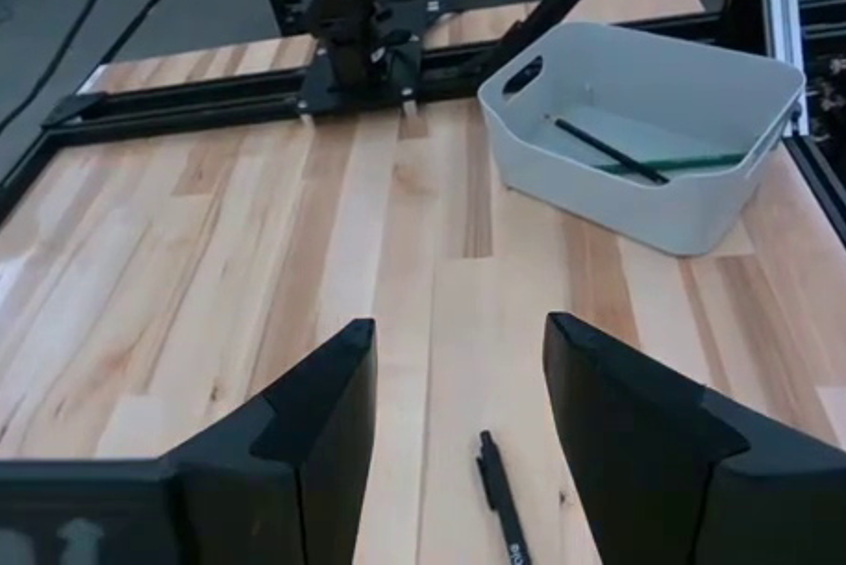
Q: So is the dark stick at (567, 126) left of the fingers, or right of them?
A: right
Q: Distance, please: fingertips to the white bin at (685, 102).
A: 44 cm
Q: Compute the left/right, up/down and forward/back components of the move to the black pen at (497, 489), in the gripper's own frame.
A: 4 cm to the right, 18 cm down and 16 cm forward
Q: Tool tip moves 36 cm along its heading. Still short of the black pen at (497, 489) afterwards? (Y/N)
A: N
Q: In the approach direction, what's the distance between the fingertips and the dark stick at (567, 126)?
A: 42 cm
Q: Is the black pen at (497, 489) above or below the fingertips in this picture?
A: below
